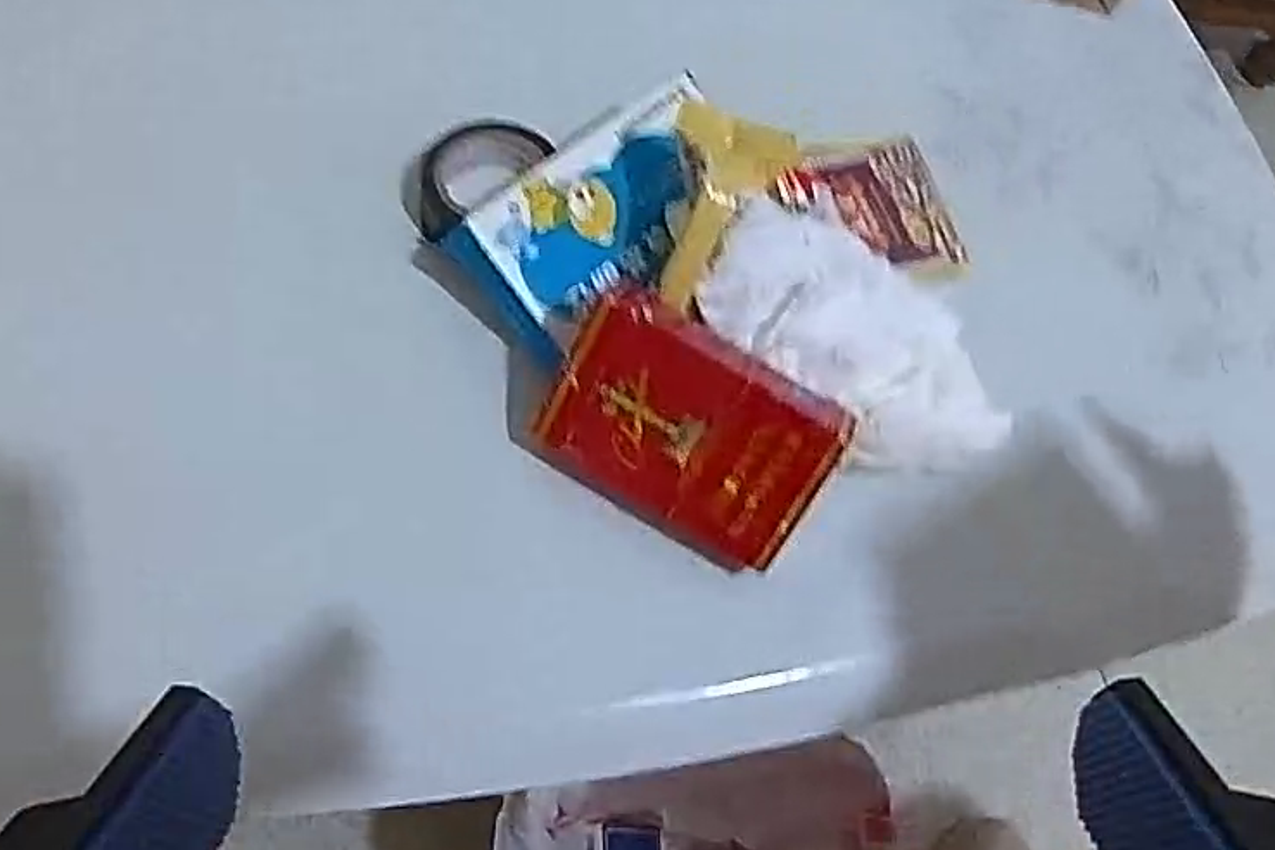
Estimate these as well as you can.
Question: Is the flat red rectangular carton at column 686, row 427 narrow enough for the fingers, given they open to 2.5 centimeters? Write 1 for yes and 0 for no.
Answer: 0

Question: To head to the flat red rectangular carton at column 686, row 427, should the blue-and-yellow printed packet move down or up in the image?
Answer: down

